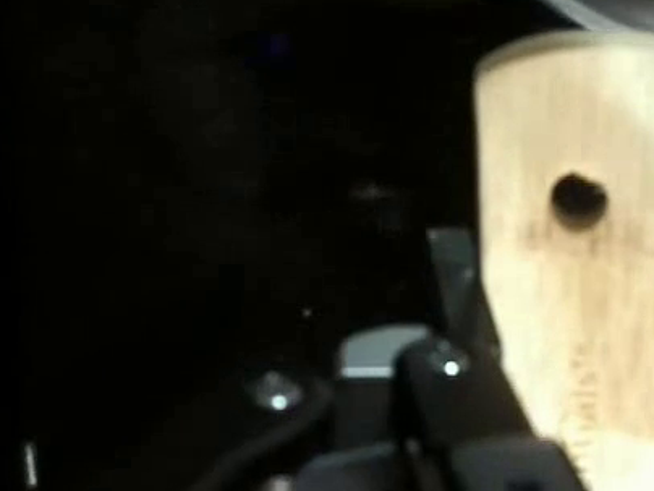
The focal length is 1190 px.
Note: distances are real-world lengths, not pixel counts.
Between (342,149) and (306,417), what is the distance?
0.162 metres

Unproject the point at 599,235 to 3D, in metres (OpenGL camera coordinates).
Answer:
(0.037, 0.001, -0.159)

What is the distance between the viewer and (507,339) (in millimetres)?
162

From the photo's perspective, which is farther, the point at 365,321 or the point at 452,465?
the point at 365,321

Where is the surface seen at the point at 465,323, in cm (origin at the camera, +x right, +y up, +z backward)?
(1.6, -0.9, -14.1)

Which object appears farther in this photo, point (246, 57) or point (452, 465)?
point (246, 57)

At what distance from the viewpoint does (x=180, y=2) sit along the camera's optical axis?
271 mm

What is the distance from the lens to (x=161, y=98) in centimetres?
27.5

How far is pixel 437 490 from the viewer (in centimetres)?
10.1

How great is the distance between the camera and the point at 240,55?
0.895ft

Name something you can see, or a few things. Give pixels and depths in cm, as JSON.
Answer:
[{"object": "handle", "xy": [585, 167], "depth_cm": 15.7}]

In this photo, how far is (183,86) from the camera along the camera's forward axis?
274 mm

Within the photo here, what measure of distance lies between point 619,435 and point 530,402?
0.013 meters

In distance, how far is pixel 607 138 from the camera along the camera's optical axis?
6.17 inches

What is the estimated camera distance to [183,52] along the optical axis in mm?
273

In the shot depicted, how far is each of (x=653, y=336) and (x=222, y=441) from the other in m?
0.071
